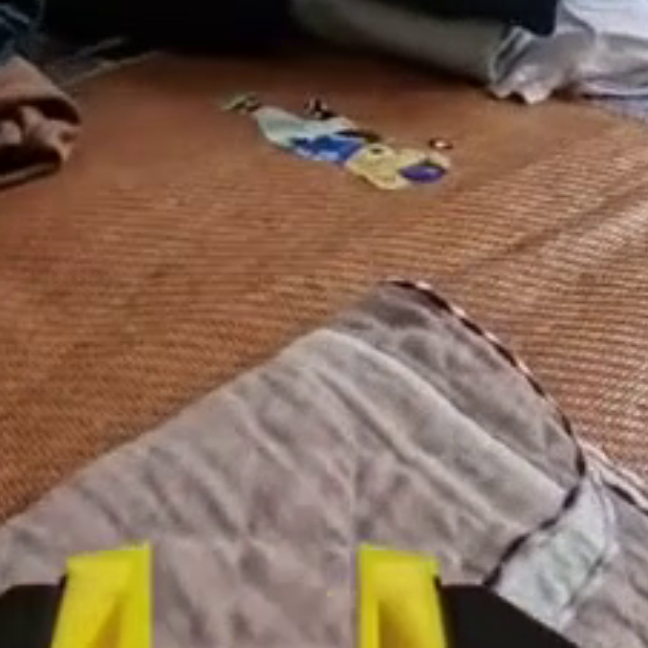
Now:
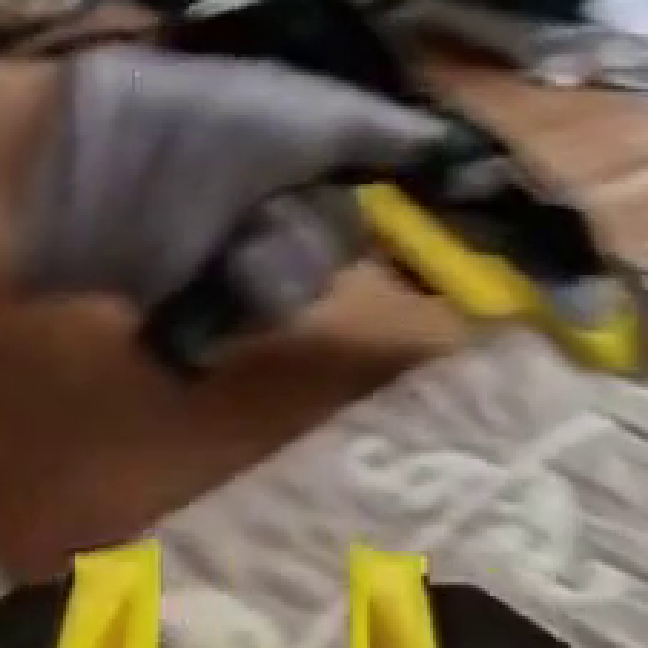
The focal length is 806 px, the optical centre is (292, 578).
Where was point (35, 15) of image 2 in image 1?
out of view
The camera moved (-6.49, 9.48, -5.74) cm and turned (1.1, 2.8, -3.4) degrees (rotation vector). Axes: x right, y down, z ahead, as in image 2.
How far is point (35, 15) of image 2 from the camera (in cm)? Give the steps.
Same point in image 1: out of view, so can't triangulate
Depth ≈ 48.9 cm
